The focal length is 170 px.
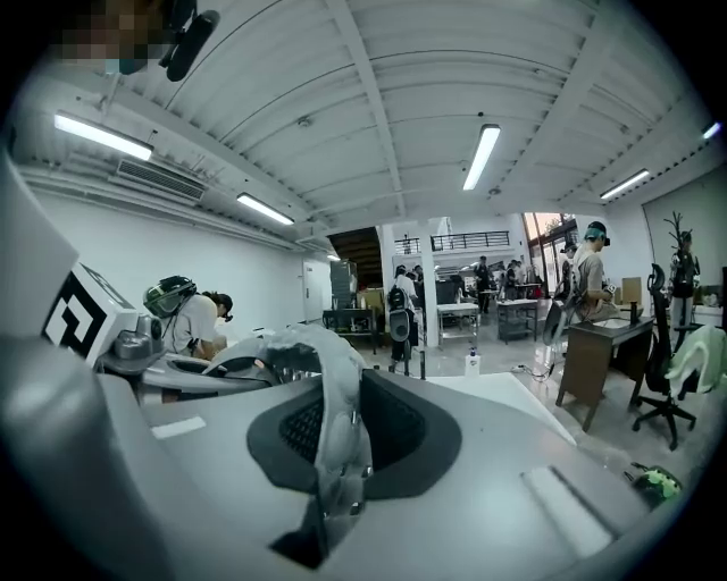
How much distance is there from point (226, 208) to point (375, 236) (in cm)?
324.4

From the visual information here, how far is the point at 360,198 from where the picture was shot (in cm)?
262.0

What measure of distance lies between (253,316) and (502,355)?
15.639 feet

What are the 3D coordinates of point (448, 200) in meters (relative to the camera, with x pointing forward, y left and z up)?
(2.912, -1.658, 1.665)

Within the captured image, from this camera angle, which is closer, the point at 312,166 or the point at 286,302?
the point at 312,166

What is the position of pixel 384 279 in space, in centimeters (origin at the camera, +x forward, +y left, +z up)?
(367.5, -47.9, 14.1)

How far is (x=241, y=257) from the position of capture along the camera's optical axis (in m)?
3.16

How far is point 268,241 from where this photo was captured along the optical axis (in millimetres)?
3556

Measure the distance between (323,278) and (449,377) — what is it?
14.710 ft

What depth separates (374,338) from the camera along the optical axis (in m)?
3.09

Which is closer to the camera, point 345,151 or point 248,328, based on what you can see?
point 345,151

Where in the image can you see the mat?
(523, 400)

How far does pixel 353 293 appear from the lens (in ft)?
12.95

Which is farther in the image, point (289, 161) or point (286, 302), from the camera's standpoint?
point (286, 302)

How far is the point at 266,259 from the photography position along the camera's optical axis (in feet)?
12.47

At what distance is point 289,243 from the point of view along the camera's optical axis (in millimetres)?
3982

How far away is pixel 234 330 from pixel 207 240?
179.9 centimetres

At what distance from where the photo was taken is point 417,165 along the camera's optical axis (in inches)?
78.67
